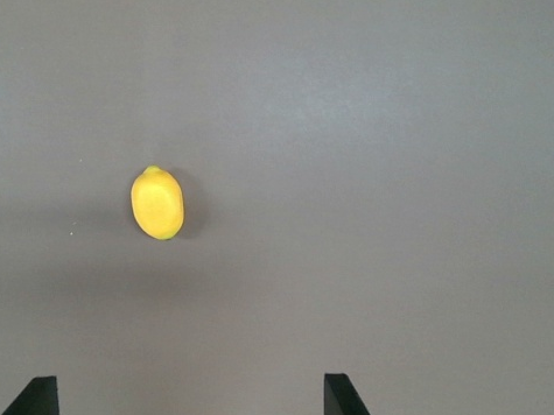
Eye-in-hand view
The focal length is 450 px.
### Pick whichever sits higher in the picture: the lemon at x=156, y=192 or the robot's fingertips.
The lemon at x=156, y=192.

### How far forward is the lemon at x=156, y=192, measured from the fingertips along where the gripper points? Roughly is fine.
Approximately 38 cm.

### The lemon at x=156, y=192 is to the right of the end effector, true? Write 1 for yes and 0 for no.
0

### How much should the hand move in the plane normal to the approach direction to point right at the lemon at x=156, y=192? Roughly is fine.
6 cm to the left and 5 cm up.

